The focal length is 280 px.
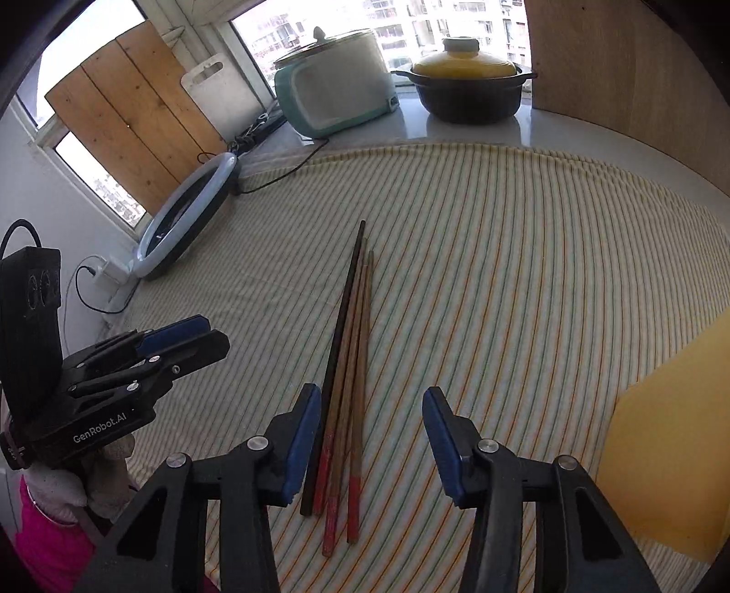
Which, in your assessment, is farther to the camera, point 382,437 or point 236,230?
point 236,230

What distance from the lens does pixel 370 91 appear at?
0.316 m

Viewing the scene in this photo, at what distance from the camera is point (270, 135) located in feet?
1.499

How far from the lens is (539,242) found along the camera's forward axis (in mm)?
187

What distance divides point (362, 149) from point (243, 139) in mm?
264

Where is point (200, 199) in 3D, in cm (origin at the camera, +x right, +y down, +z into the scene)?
(-21.3, -14.6, 29.1)

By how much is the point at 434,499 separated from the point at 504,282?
151 mm

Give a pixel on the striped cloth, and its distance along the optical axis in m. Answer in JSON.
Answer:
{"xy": [524, 283], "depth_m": 0.177}

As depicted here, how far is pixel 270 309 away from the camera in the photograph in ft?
0.766

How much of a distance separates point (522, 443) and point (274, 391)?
17.3cm

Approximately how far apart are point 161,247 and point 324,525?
0.358m

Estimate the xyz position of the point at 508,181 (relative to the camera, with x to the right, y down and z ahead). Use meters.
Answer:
(0.137, -0.128, 0.223)

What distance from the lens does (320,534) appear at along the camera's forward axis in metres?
0.139

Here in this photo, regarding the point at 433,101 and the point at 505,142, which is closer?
the point at 505,142

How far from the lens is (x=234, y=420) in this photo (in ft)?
0.638

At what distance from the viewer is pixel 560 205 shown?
19.5 cm

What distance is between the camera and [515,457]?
67mm

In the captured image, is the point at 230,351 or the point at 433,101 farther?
the point at 433,101
